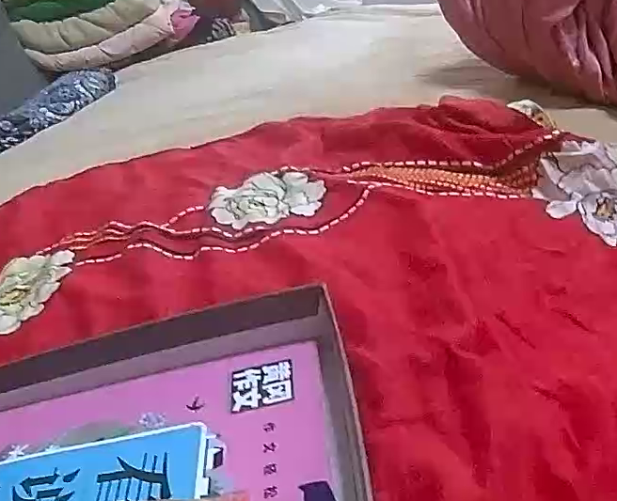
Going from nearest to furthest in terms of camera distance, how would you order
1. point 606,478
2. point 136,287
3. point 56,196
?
1. point 606,478
2. point 136,287
3. point 56,196

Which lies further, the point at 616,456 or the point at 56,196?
the point at 56,196

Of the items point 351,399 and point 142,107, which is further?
point 142,107

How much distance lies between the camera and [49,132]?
3.692 ft

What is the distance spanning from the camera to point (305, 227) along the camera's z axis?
0.41 meters

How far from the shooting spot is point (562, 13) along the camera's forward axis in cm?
55.8

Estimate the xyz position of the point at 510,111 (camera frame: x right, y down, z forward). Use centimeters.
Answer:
(16.2, -12.2, 44.7)

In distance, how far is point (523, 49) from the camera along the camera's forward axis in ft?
2.05

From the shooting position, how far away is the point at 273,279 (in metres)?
0.35

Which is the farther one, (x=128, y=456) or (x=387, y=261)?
(x=387, y=261)

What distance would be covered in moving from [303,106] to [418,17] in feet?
2.54

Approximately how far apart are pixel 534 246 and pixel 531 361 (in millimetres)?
109

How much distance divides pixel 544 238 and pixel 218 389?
0.22m

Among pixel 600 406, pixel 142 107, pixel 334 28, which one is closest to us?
pixel 600 406

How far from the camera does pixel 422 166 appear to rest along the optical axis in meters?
0.45

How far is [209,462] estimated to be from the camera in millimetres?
233

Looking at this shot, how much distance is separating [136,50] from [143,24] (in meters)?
0.09

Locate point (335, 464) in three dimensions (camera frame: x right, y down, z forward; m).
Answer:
(0.011, 0.084, 0.215)

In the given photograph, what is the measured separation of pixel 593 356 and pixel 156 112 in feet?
2.73

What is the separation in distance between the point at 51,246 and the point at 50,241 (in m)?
0.01

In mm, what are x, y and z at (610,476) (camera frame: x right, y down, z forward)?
(114, 75, 182)

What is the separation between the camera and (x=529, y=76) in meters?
0.68

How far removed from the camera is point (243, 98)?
85.6 centimetres
